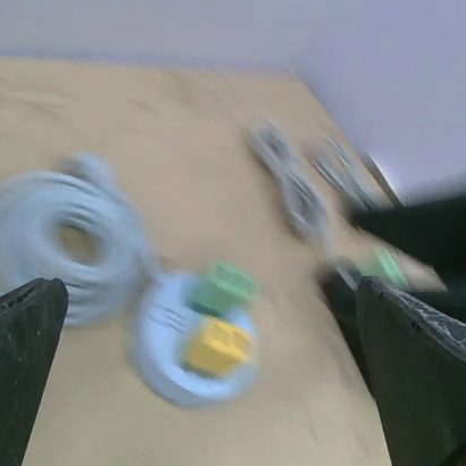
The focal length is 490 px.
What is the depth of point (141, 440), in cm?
35.6
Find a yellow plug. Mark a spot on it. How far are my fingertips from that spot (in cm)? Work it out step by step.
Where the fingertips would meet: at (207, 288), depth ≈ 14.8 cm
Yellow plug: at (217, 349), depth ≈ 35.1 cm
Forward = object depth - fingertip depth = 35.1 - 14.8 = 20.3 cm
Right of the fingertips ≈ -0.4 cm
Down from the fingertips ≈ 7.8 cm
Straight-line distance = √(forward² + right² + down²) = √(20.3² + (-0.4)² + 7.8²) = 21.8 cm
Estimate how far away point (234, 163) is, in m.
0.619
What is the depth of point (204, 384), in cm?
37.9
